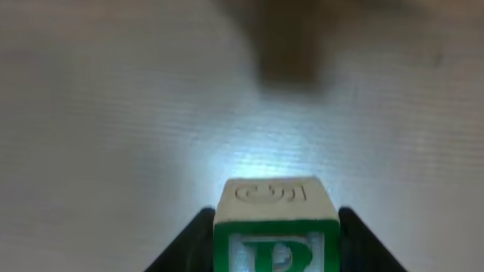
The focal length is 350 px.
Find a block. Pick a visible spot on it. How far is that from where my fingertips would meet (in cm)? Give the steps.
Where the fingertips would meet: pixel (267, 227), depth ≈ 9.5 cm
Block: pixel (275, 220), depth ≈ 7.7 cm
Ahead = object depth - fingertip depth = 7.7 - 9.5 = -1.8 cm
Right of the fingertips ≈ 0.2 cm
Down from the fingertips ≈ -0.8 cm
Total distance = √(ahead² + right² + down²) = √((-1.8)² + 0.2² + (-0.8)²) = 2.0 cm
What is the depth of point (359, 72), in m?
0.147
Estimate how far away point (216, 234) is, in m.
0.077
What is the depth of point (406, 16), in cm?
13.9
